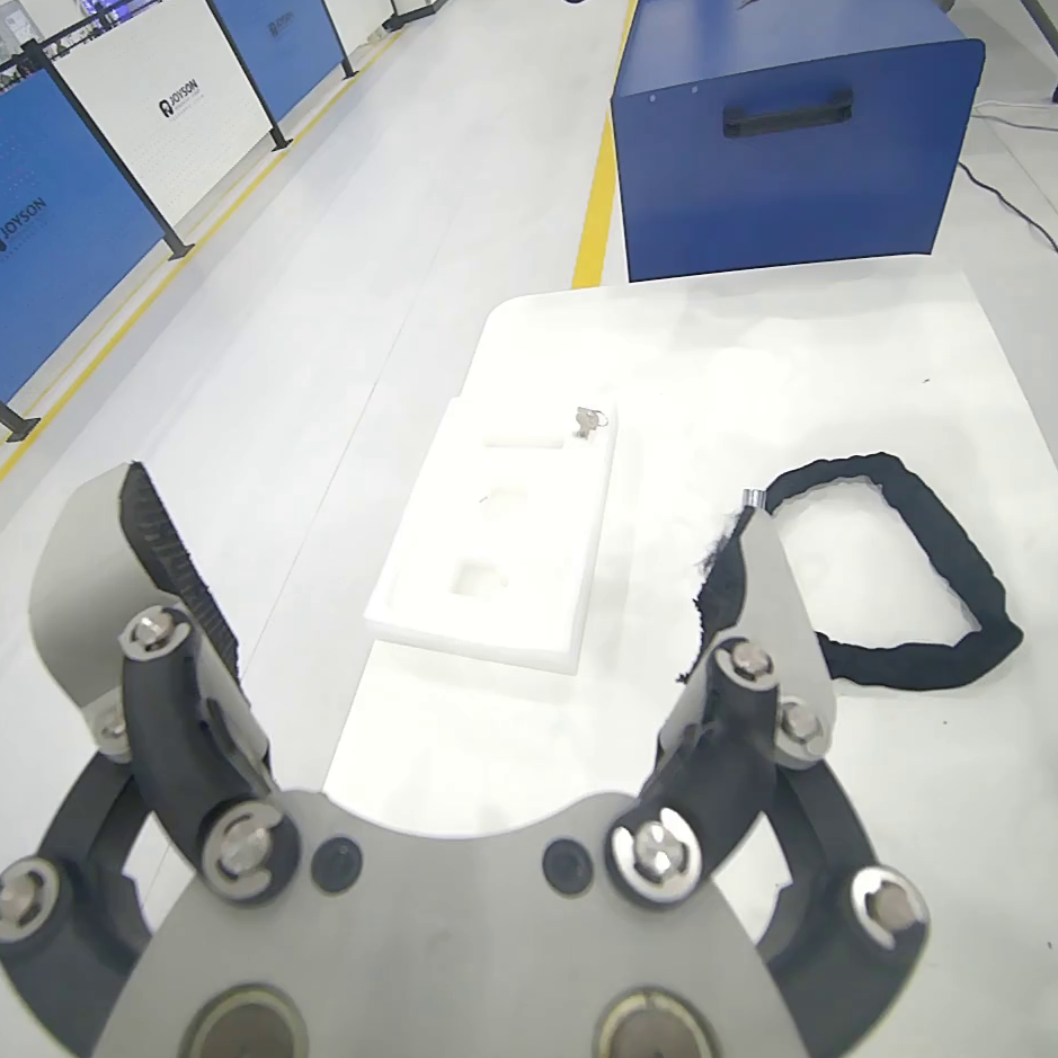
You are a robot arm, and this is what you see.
Measured from the camera, the white foam tray is 53.3 centimeters away.
The breadth of the white foam tray is about 20.5 centimeters.
